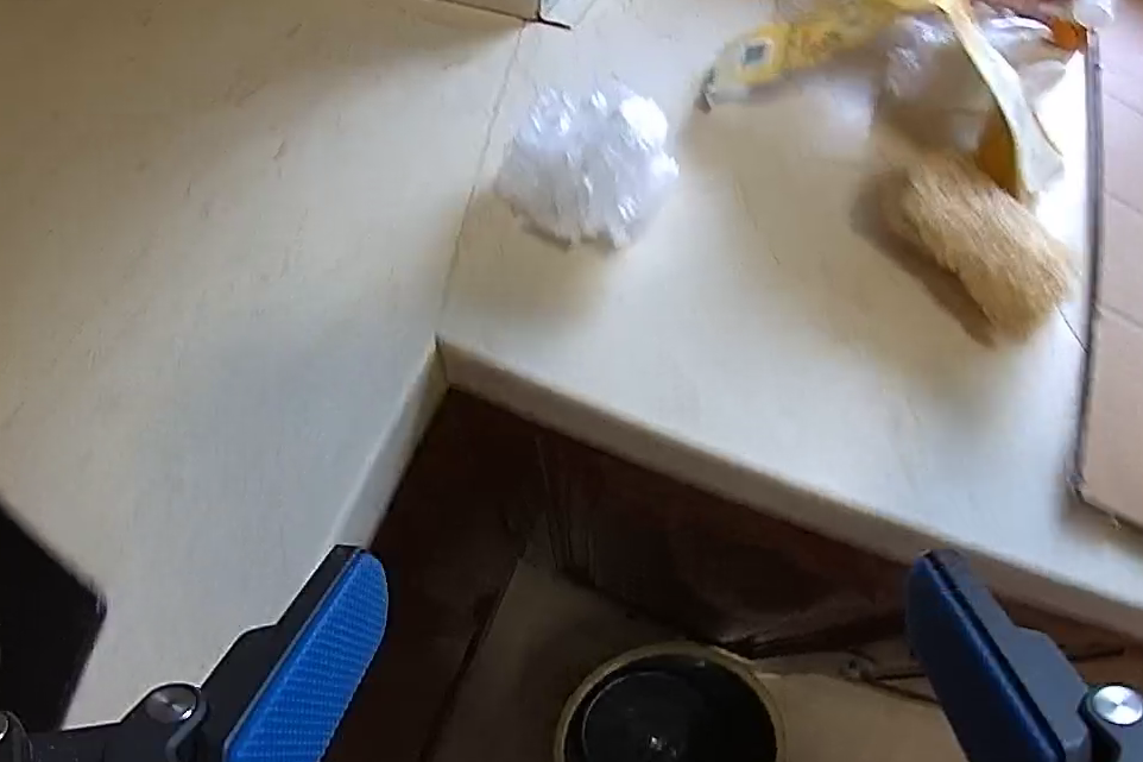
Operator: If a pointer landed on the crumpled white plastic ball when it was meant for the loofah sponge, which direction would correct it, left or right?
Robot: right
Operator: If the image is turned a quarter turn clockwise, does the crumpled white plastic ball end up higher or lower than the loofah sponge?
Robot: higher
